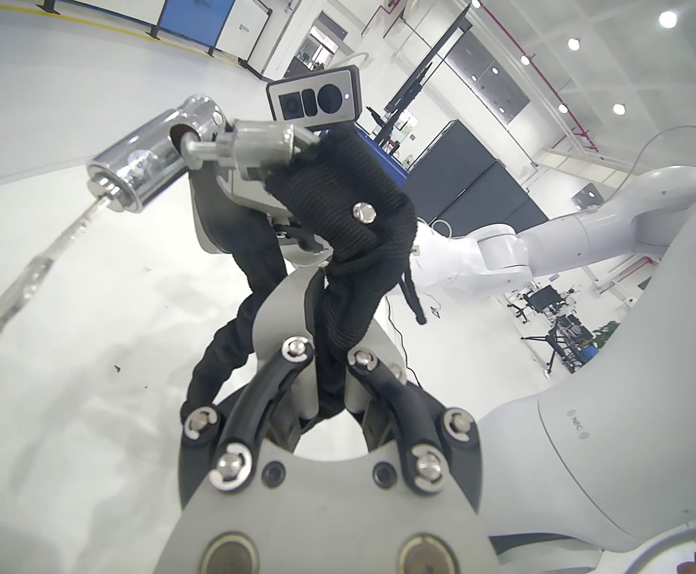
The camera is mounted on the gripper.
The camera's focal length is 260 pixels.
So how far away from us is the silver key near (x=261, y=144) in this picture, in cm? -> about 7.9cm
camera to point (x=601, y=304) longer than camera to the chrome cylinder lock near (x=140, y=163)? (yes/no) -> yes
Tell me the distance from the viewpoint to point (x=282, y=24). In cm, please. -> about 407.0cm
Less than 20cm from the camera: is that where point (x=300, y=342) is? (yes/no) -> yes
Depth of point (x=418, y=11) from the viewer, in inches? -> about 188.7in
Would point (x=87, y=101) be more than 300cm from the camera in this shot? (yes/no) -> no
